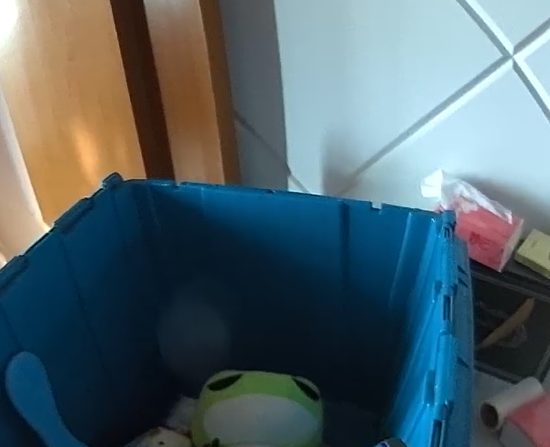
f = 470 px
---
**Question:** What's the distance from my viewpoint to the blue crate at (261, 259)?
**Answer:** 20.7 inches

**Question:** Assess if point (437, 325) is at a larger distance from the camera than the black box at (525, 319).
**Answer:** Nope

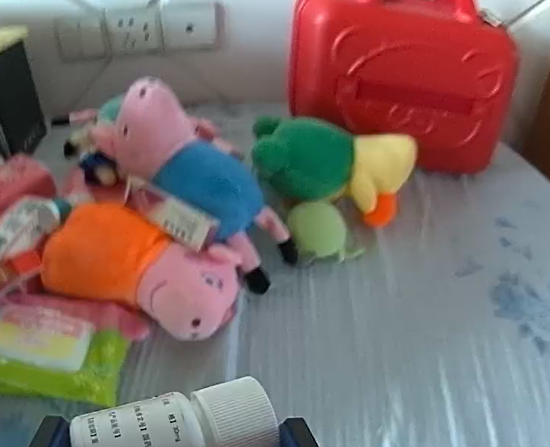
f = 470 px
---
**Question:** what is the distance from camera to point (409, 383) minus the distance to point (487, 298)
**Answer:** -3.5 inches

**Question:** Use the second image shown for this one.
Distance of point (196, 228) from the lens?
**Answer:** 15.9 inches

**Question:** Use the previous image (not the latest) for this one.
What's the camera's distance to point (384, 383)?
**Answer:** 21.1 inches

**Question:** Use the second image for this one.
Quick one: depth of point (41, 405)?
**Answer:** 13.4 inches

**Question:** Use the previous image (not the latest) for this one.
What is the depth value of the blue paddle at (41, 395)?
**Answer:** 14.6 inches

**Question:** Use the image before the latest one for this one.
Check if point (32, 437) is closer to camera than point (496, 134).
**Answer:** Yep

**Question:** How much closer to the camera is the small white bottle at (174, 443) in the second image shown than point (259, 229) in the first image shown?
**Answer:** 16.4 inches

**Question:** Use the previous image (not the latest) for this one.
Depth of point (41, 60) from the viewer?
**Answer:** 25.9 inches

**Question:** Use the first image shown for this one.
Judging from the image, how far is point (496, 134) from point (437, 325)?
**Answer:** 16.7 inches

